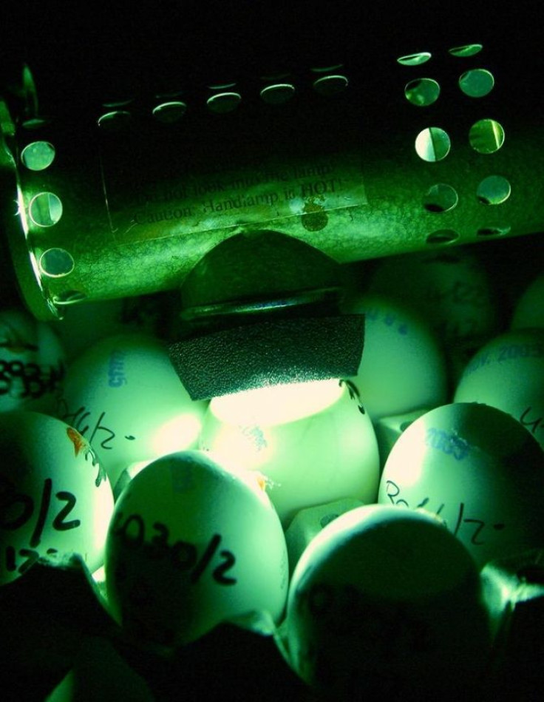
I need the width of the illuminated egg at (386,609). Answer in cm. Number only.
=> 4.3
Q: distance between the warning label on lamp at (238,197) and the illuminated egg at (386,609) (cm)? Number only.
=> 12.1
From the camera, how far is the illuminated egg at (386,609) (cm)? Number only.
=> 20.9
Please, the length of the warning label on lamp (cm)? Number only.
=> 7.0
